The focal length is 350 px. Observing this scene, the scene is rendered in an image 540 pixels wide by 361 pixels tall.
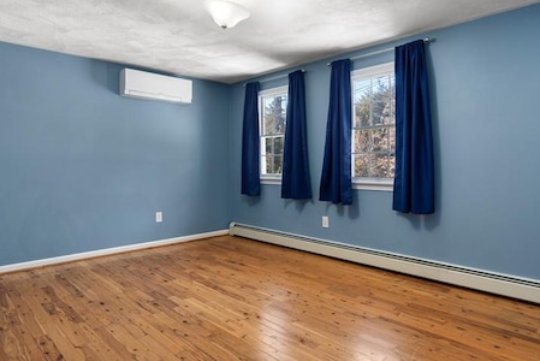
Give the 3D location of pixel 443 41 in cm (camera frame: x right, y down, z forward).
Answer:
(165, -133, 320)

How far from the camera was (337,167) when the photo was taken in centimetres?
397

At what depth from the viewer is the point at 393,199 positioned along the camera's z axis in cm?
351

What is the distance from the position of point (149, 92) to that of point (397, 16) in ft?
10.0

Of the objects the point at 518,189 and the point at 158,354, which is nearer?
the point at 158,354

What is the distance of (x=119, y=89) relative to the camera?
434 cm

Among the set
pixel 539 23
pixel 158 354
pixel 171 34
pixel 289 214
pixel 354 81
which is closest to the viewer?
pixel 158 354

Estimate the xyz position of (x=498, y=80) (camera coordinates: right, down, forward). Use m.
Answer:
(1.97, -0.87, 2.90)

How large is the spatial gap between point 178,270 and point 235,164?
2.24 m

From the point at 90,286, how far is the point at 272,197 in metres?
2.53

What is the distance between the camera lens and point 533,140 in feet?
8.96

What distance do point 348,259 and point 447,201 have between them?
1.28 metres

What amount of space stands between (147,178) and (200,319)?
265 centimetres

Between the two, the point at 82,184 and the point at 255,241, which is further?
the point at 255,241

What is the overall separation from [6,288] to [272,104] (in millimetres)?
3731

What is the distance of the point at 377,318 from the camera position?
2518 mm

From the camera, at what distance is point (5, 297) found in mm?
2984

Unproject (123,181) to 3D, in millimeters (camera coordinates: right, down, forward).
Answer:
(-1876, -1, 4475)

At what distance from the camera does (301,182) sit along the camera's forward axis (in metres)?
4.42

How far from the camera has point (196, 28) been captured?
3.20 meters

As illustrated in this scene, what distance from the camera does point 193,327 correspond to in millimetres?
2404

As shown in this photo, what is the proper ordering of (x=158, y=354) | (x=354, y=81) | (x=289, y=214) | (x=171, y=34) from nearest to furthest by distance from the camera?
(x=158, y=354)
(x=171, y=34)
(x=354, y=81)
(x=289, y=214)

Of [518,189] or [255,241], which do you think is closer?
[518,189]
